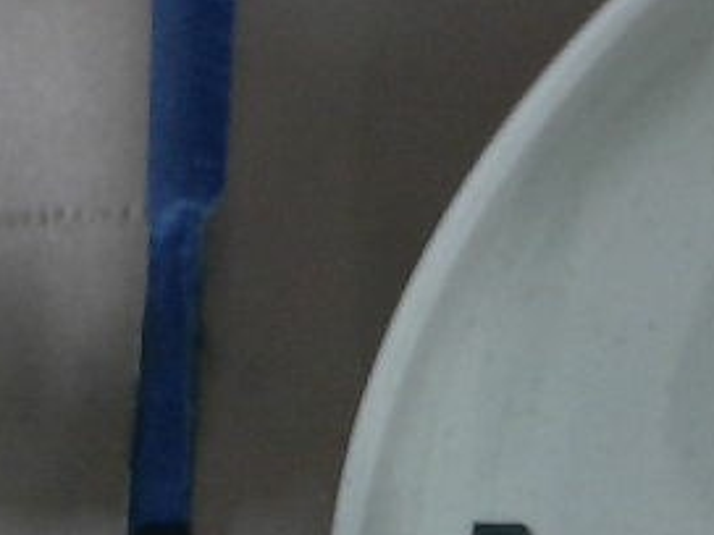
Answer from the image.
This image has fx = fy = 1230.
From the lens, pixel (237, 106) is about 15.6 cm away.
The z-distance from the camera to pixel (573, 528) is 17.8 cm.
The depth of pixel (610, 208) is 16.4 cm.
The scene depth at pixel (489, 392) is 16.9 cm.
Pixel (431, 533) appears at a camera distance of 17.1 cm.
Relative to the camera, pixel (691, 447) sits at a depth of 17.9 cm.
The distance from the camera to pixel (489, 528) is 15.9 cm.
Taking depth into account, pixel (610, 208) and pixel (489, 392) are 2.9 cm apart.
